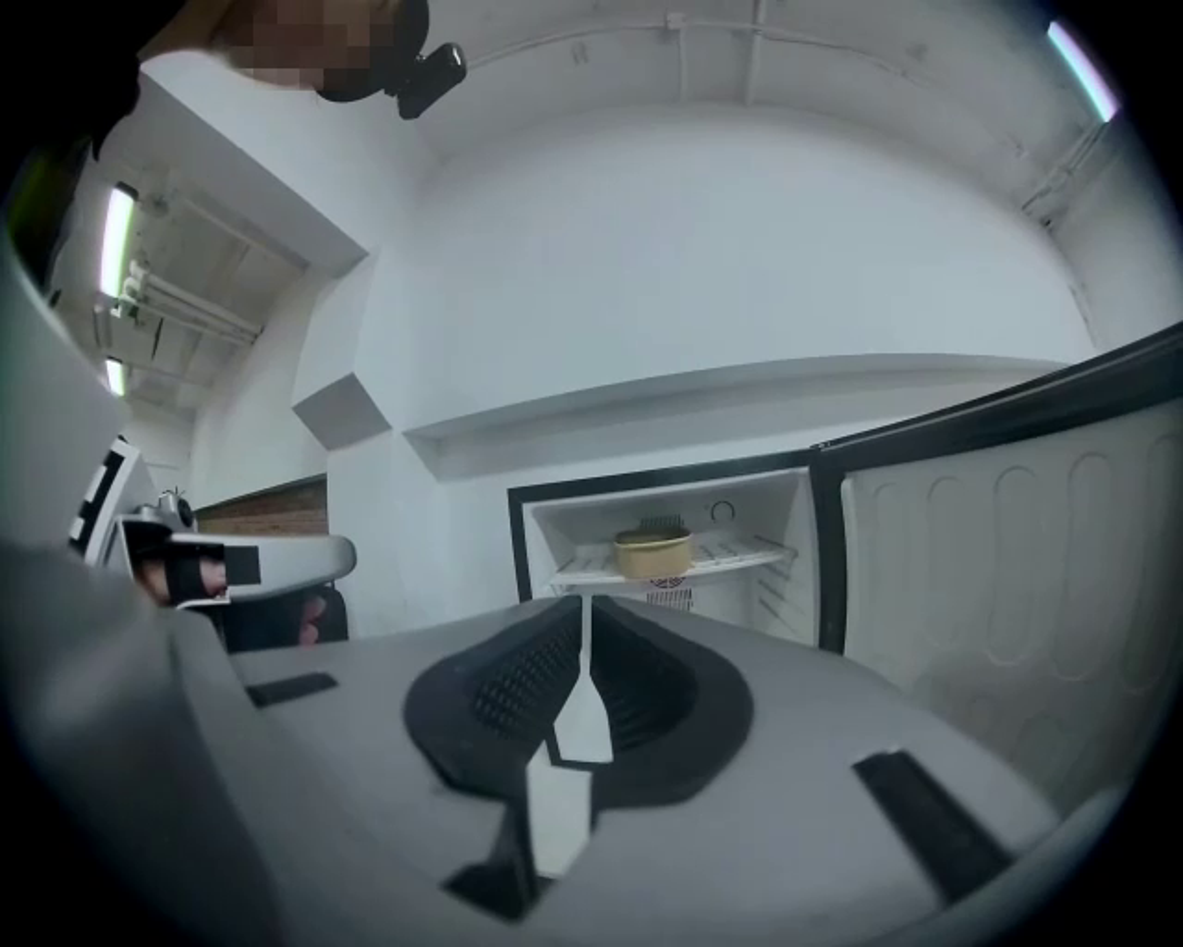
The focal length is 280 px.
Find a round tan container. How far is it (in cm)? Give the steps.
Position in the image: (647, 553)
Opposite edges: (616, 555), (690, 552)
Apparent span = √((690 - 616)² + (555 - 552)²) = 74 px
Actual span ≈ 10.1 cm
Depth = focal length · actual span / apparent span = 280 · 10.1 / 74 = 38.2 cm
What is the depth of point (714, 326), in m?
0.607
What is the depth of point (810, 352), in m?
0.555
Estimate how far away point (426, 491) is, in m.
0.827
